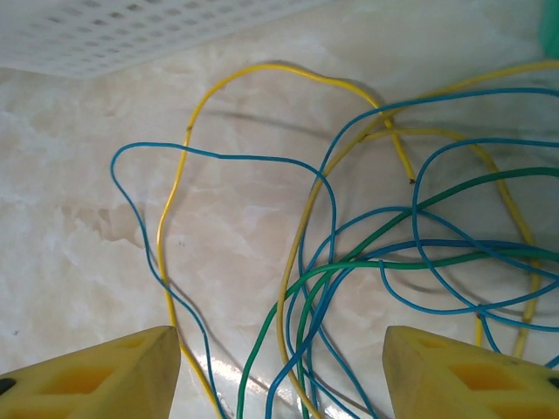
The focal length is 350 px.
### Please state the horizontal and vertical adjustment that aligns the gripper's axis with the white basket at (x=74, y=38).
101 millimetres left, 77 millimetres up

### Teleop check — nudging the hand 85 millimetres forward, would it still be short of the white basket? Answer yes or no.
Yes

